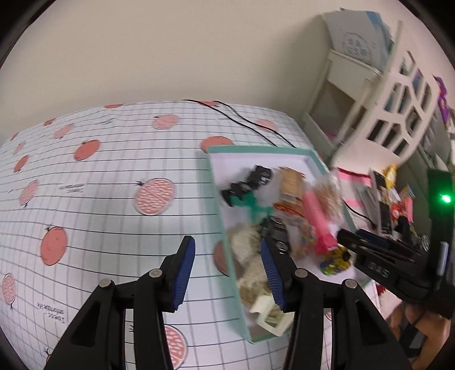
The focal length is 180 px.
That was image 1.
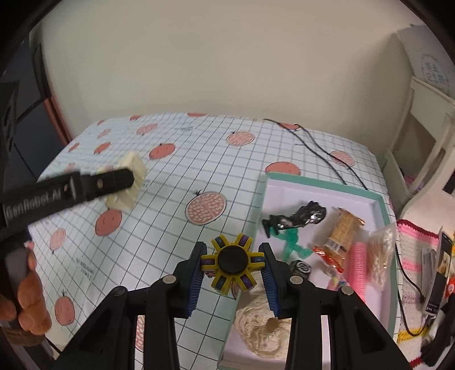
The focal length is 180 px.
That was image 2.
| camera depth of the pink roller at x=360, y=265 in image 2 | 17.4 cm |
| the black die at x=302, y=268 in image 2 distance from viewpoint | 16.9 cm |
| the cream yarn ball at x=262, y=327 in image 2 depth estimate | 15.1 cm |
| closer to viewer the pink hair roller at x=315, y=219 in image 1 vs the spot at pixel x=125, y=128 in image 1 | the pink hair roller at x=315, y=219 in image 1 |
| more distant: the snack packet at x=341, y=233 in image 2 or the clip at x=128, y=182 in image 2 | the snack packet |
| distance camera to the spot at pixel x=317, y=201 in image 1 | 26.1 cm |
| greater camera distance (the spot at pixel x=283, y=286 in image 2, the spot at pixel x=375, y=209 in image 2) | the spot at pixel x=375, y=209 in image 2 |
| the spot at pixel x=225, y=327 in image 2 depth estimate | 17.1 cm |
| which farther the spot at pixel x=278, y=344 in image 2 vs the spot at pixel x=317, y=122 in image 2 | the spot at pixel x=317, y=122 in image 2 |
